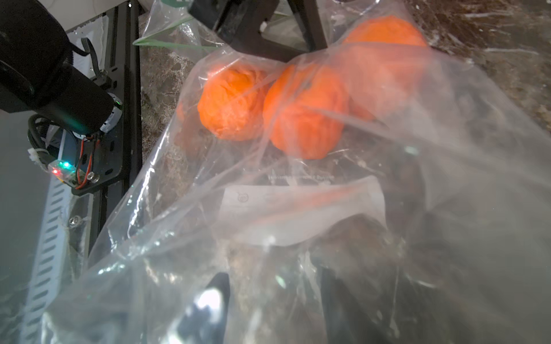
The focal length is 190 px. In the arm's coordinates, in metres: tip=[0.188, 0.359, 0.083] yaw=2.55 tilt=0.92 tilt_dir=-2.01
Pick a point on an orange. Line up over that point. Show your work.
Orange: at (232, 97)
Where the gripper would land: (292, 275)
Error right in the image ~ -0.043 m
Error up in the image ~ 0.134 m
Image right, in the arm's axes = (cos(yaw), sin(yaw)) = (cos(2.55), sin(2.55)) = (-0.830, 0.558)
Image up, in the arm's axes = (-sin(yaw), cos(yaw)) = (-0.558, -0.830)
Move = error right * image right + error up * image up = -0.043 * (-0.830, 0.558) + 0.134 * (-0.558, -0.830) = (-0.039, -0.135) m
New position = tip + move = (0.188, 0.359) + (-0.039, -0.135) = (0.149, 0.224) m
Distance to move = sqrt((-0.039)**2 + (-0.135)**2) = 0.141 m
Lined up before the move (within 0.02 m)? 0.141 >= 0.02, so no
